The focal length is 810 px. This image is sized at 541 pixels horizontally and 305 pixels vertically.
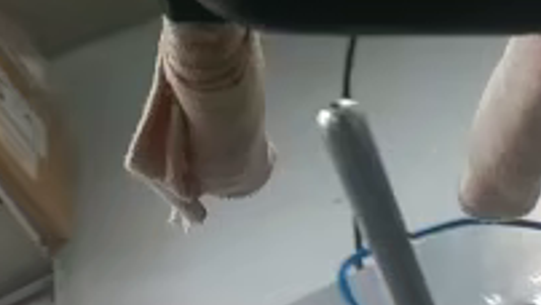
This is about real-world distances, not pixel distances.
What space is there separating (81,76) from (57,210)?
2.290 feet

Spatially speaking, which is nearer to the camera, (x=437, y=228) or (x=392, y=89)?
(x=437, y=228)

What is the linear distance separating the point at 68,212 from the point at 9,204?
0.552ft

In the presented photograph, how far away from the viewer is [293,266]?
138.1 cm

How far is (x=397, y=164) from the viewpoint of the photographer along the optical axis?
1480 millimetres

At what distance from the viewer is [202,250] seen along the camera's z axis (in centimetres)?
149.0

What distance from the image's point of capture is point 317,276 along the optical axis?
4.414 ft

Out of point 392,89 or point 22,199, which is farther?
point 392,89

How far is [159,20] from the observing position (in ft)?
7.716

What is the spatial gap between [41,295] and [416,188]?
0.719 meters

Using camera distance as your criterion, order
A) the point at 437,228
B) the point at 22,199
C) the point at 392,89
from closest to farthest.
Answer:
1. the point at 437,228
2. the point at 22,199
3. the point at 392,89

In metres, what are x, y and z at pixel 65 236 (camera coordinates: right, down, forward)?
(-0.386, 0.158, 1.584)

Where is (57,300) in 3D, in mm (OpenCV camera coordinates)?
(-382, 267, 1517)

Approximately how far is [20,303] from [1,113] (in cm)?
35.6

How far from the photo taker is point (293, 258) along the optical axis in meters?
1.396

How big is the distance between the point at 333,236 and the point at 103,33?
4.018 feet

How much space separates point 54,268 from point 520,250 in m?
1.345

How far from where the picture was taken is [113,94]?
6.785 ft

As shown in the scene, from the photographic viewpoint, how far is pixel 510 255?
34.6cm

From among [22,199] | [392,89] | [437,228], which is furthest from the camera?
[392,89]

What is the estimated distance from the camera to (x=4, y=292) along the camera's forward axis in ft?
5.183

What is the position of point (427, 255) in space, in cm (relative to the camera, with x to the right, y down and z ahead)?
(7.0, 4.6, 36.4)

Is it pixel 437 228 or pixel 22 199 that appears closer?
pixel 437 228
